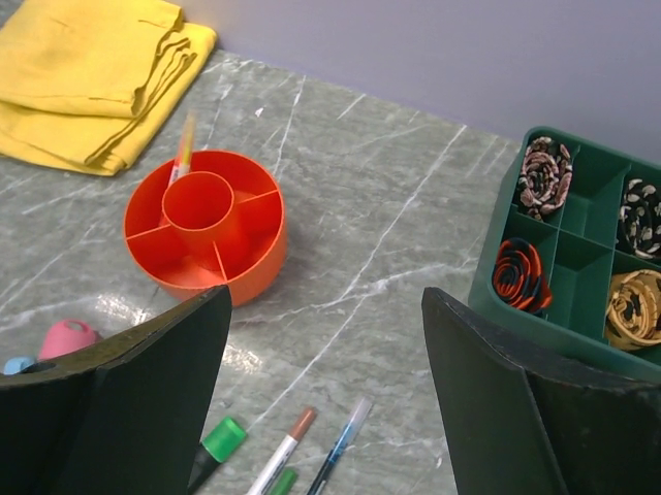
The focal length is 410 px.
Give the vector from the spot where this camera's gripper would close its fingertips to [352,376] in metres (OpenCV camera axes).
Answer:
(0.021, 0.117, 0.268)

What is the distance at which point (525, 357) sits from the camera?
8.1 cm

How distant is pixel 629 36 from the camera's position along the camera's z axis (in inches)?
16.00

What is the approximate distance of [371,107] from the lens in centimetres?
57.4

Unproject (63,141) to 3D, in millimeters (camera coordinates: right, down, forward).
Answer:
(-337, -127, 493)

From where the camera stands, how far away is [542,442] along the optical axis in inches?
2.38

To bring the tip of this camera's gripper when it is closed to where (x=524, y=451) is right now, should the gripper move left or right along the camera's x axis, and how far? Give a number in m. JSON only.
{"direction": "right", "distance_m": 0.036}

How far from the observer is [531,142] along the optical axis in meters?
0.466

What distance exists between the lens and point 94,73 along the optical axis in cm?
52.7

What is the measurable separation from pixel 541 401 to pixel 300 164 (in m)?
0.490

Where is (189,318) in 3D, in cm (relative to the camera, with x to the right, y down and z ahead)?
(-4.0, 2.0, 11.0)

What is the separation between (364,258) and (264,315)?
130 mm

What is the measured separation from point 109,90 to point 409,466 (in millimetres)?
558

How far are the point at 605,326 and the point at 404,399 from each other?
21.4 cm

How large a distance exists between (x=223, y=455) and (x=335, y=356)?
0.456 ft

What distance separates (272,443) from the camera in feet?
1.269

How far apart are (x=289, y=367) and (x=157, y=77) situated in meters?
0.423

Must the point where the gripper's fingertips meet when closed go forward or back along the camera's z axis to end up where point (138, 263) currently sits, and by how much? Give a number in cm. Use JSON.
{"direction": "forward", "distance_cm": 21.1}

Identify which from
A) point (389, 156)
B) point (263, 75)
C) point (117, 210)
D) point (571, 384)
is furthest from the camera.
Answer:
point (263, 75)

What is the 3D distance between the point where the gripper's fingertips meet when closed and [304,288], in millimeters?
309

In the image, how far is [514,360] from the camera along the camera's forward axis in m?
0.080

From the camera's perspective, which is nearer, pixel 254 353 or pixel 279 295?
pixel 254 353

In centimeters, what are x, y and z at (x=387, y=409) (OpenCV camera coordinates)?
(5.0, 16.5, 40.5)

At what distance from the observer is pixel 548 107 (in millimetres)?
504

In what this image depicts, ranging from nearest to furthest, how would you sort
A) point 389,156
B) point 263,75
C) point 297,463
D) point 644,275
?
point 297,463
point 644,275
point 389,156
point 263,75

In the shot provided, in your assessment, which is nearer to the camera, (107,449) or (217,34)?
(107,449)

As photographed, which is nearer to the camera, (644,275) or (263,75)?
(644,275)
